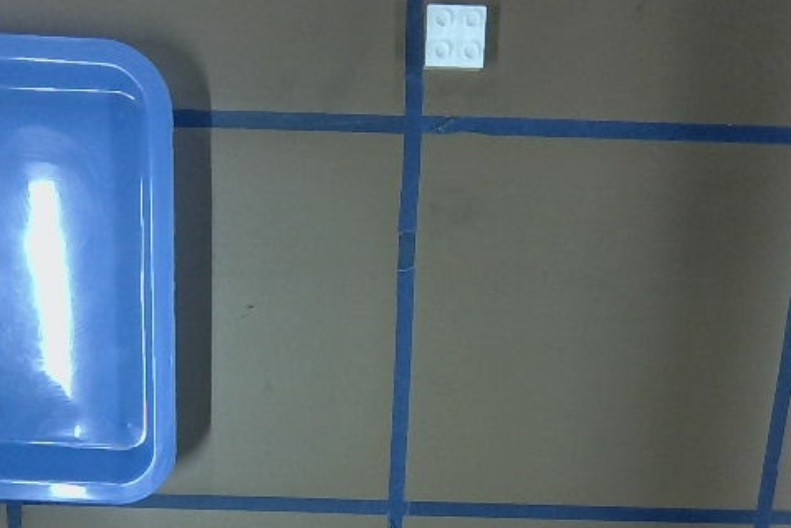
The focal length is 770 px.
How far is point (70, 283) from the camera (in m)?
0.46
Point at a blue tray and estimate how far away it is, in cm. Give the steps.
Pixel: (12, 154)
Opposite edges: (12, 37), (12, 499)
Size in the image = 499 − 37 = 462 px
Physical size ≈ 26.3 cm
Distance = focal length × physical size / size in the image = 770 × 26.3 / 462 = 43.8 cm
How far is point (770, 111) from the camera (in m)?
0.44
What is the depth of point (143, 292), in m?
0.46
